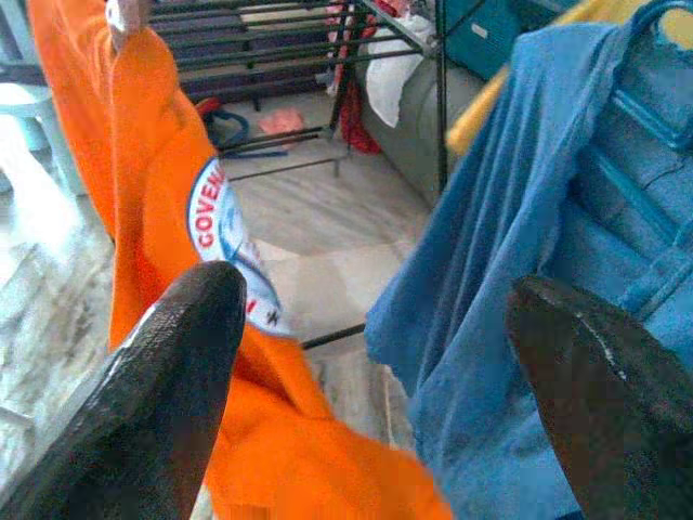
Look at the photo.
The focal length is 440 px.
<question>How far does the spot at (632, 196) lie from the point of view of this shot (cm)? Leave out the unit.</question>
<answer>27.7</answer>
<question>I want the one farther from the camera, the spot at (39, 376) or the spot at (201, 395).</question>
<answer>spot at (39, 376)</answer>
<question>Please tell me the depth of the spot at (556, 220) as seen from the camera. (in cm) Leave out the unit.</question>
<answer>33.1</answer>
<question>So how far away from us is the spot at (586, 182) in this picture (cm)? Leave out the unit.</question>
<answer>31.1</answer>
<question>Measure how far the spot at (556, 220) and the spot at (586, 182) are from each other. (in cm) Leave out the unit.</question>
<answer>3.4</answer>
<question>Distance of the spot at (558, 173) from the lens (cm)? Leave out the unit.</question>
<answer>31.5</answer>
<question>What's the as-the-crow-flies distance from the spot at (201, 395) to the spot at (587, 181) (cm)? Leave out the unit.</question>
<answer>31.3</answer>
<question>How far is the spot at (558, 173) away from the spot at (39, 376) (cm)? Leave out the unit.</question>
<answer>99.6</answer>
